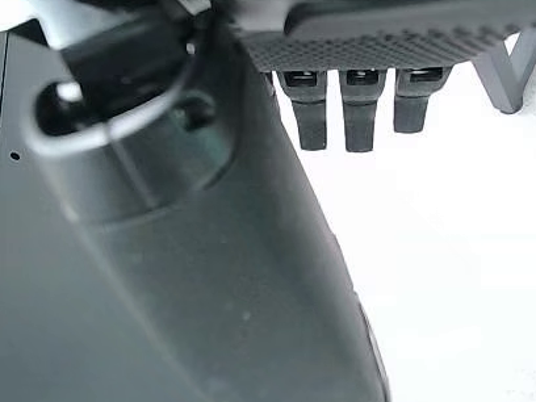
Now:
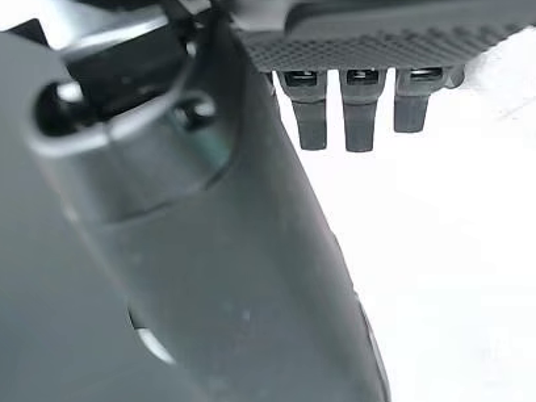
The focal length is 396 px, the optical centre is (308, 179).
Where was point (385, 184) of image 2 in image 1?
[442, 211]
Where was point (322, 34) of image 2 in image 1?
on the gripper
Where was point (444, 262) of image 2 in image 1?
[510, 292]
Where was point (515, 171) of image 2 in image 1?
out of view
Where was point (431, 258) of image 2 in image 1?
[495, 288]
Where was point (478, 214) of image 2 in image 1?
out of view
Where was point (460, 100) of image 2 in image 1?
[518, 126]
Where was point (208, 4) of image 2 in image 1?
on the gripper
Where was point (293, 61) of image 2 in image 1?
on the gripper
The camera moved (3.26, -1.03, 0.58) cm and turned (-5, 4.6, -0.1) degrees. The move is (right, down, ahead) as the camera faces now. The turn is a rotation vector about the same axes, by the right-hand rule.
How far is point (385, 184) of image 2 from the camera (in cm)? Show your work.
Same point in image 1: (442, 211)
Lens distortion: small
Without the rotation = (442, 211) rotated by (5, -4.6, 0.1) degrees = (407, 176)
Shift in x = 407 − 385 = 22 px
Pixels from centre = 407 − 308 = 99 px
Depth = (focal length × move right − pixels from centre × move ahead) / shift = (396 × 3.26 − 99 × 0.58) / 22 = (1290.96 − 57.42) / 22 = 1233.54 / 22 = 56.1 cm
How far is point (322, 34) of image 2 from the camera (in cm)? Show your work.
Same point in image 1: it moves with the camera, so can't triangulate
Estimated depth ≈ 6.6 cm
